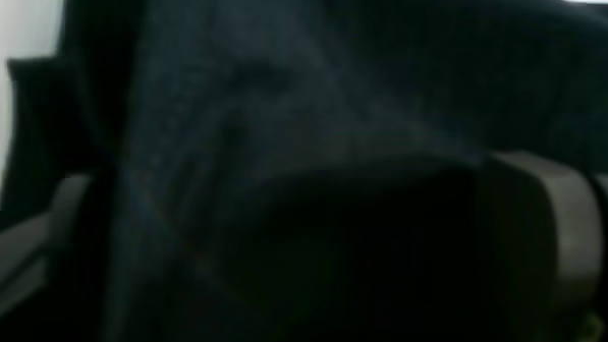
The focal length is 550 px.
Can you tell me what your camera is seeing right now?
I see a blurry close-up of dark, cloth-like material with greyish gripper parts at the left and right edges and small patches of pale background at the top.
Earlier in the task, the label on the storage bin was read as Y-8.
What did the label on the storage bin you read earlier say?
The storage bin's label said Y-8.
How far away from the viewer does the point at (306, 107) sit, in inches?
4.6
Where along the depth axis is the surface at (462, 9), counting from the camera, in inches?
4.7
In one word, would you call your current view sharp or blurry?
Blurry
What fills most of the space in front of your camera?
Dark, fabric-like material fills most of the view.
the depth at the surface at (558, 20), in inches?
4.7
